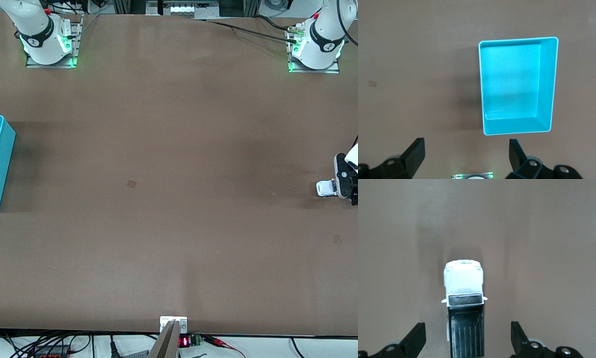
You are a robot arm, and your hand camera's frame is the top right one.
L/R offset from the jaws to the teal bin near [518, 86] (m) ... right by 0.173
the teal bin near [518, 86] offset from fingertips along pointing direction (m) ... 0.407
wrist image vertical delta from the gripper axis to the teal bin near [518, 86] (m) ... up by 0.029
